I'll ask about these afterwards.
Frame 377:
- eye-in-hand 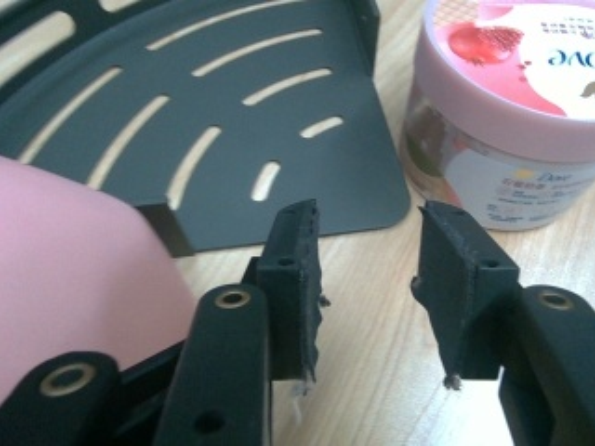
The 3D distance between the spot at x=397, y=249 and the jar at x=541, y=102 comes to 81 millimeters.
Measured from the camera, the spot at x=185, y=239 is 170 millimeters away.
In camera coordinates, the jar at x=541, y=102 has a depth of 125 millimeters.
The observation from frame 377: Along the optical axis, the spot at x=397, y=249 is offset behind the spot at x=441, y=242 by 89 millimeters.
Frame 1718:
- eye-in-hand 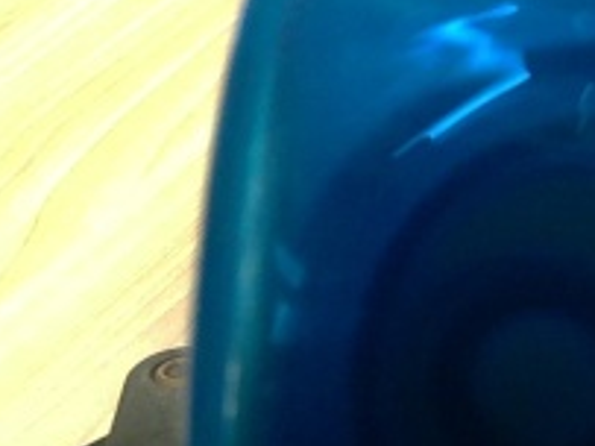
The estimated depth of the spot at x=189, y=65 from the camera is 234 millimeters.
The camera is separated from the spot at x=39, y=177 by 230 millimeters.
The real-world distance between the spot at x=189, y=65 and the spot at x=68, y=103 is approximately 44 millimeters.
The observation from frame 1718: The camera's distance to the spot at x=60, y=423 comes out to 200 millimeters.
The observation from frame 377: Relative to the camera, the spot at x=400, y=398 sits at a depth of 144 millimeters.
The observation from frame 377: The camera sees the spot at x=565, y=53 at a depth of 136 millimeters.
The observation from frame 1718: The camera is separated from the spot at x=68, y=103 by 238 millimeters.
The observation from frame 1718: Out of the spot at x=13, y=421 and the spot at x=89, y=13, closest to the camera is the spot at x=13, y=421.
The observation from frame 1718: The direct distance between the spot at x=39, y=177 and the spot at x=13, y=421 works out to 80 millimeters.
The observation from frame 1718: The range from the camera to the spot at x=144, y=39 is 241 millimeters.
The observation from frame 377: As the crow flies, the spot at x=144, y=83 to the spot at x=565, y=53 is 214 millimeters.
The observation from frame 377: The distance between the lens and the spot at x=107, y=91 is 238 millimeters.
